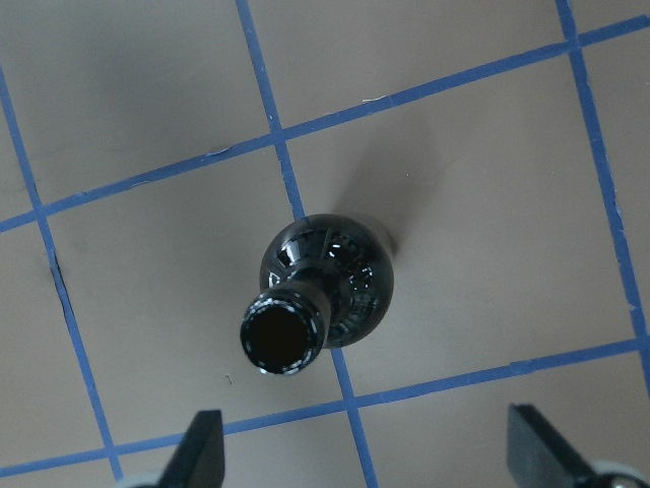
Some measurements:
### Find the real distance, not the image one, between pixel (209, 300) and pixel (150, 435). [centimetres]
14.6cm

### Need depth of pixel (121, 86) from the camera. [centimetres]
41.5cm

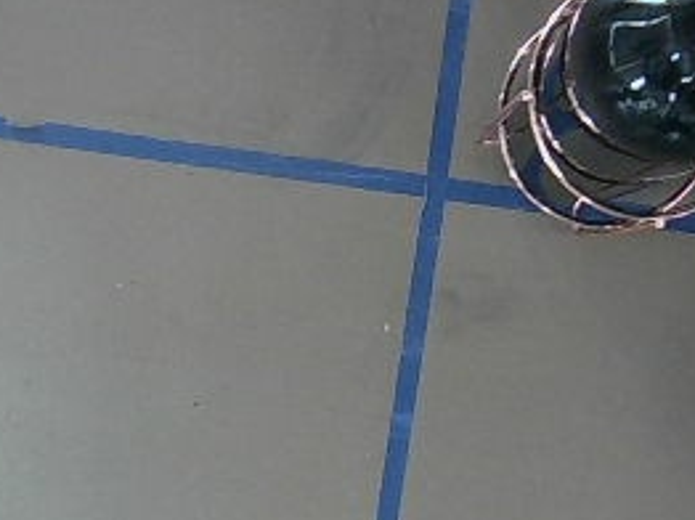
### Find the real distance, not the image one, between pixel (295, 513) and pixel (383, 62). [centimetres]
20.2cm

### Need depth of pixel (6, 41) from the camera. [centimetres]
54.1cm

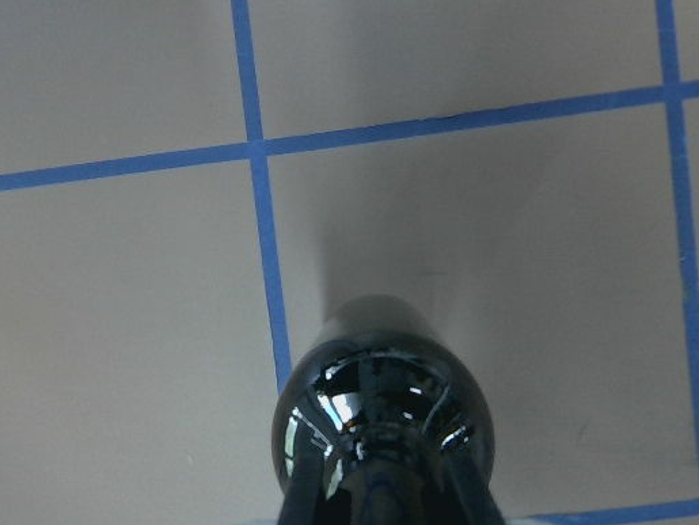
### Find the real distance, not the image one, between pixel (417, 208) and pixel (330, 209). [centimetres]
5.1cm

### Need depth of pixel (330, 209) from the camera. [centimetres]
37.1cm

